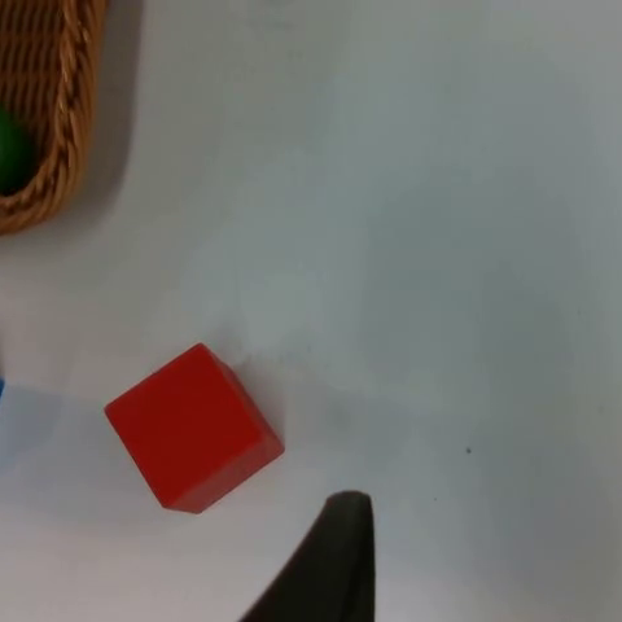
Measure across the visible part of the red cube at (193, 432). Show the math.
Physical size ≈ 6.3 cm
Edge pixels: (151, 373), (234, 488)
Size in the image = √((234 - 151)² + (488 - 373)²) = 142 px
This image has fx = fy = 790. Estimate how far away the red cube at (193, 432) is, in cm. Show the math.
Distance from the camera = focal length × physical size / size in the image = 790 × 6.3 / 142 = 35.0 cm
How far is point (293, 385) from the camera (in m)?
0.377
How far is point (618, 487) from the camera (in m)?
0.359
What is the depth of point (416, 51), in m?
0.428
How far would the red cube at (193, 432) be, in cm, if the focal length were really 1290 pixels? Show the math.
Distance from the camera = focal length × physical size / size in the image = 1290 × 6.3 / 142 = 57.2 cm
